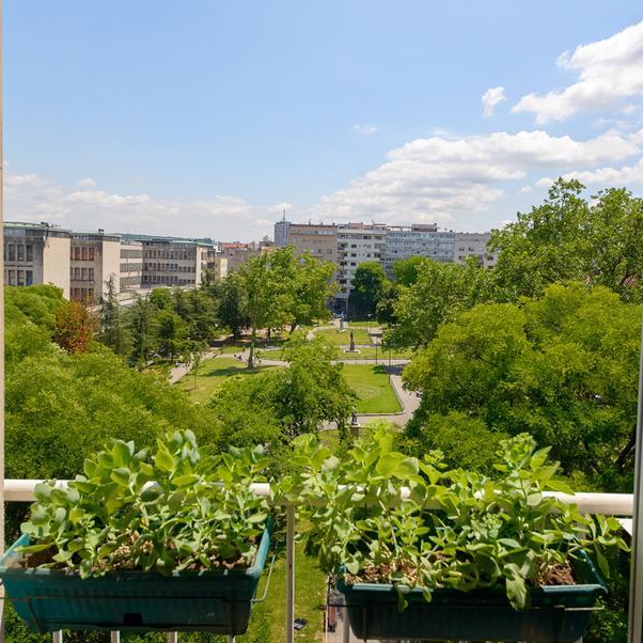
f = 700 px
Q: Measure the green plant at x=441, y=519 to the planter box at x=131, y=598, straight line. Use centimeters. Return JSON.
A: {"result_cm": 59.4}
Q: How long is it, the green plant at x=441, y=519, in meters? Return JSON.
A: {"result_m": 0.665}
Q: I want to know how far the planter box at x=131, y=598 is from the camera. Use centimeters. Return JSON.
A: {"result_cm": 126.9}
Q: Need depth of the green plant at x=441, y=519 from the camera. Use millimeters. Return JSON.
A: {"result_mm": 1388}
